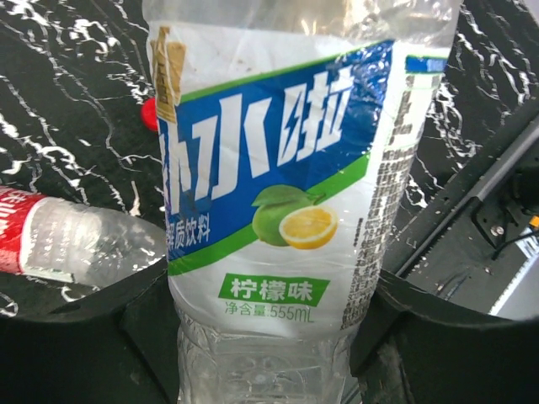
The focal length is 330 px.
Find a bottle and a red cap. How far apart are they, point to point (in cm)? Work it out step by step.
Bottle: at (55, 239), depth: about 24.8 cm
Red cap: at (148, 114), depth: about 31.9 cm
Difference across the image: about 12.4 cm
Depth difference = 31.9 - 24.8 = 7.1 cm
Distance = sqrt(difference across the image^2 + depth difference^2) = sqrt(12.4^2 + 7.1^2) = 14.3 cm
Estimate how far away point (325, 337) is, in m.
0.09
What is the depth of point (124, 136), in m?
0.32
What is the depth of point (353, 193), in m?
0.07
